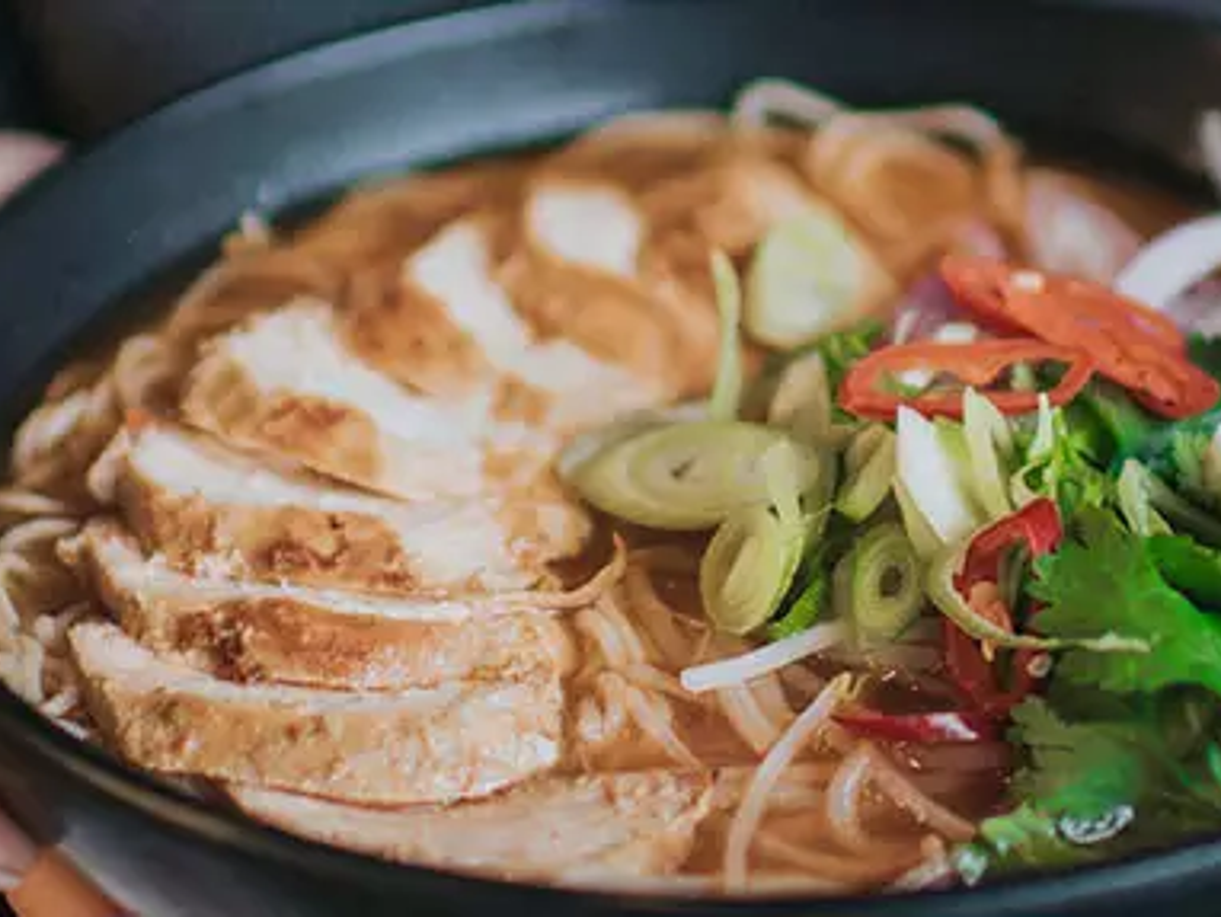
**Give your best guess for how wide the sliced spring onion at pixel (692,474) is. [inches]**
Approx. 0.5 in.

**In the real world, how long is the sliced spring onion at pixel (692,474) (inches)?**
Approx. 1.2 in.

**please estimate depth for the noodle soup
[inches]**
Approx. 13.6 in.

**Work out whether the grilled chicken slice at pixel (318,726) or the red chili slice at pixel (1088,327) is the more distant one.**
The red chili slice.

